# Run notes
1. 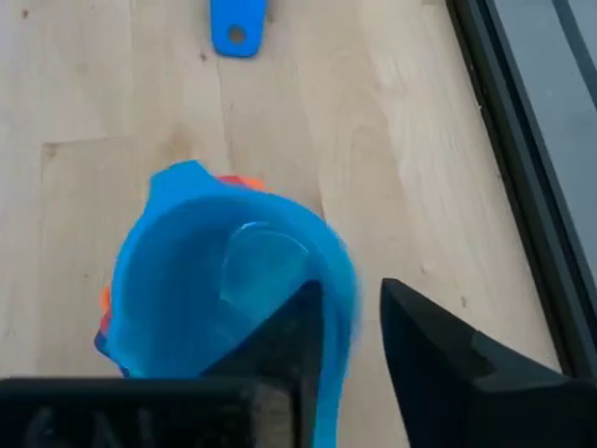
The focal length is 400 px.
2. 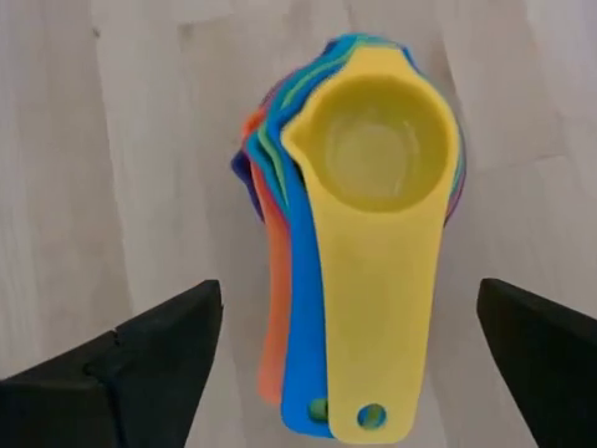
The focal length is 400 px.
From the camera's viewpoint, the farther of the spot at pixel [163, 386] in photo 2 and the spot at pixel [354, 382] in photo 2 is the spot at pixel [354, 382] in photo 2.
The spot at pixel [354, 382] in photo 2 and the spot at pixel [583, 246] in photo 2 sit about 144 millimeters from each other.
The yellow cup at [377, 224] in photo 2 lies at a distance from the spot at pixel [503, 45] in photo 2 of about 152 millimeters.
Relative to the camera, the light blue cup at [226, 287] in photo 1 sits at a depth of 160 millimeters.
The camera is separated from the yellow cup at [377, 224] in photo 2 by 127 millimeters.
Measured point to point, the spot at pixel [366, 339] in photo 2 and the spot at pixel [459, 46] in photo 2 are 169 millimeters apart.
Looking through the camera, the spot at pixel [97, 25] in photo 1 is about 232 millimeters away.
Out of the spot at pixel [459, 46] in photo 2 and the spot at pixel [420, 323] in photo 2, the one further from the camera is the spot at pixel [459, 46] in photo 2.
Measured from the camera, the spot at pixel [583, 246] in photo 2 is 193 millimeters away.
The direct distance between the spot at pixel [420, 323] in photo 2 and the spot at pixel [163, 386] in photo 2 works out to 86 millimeters.
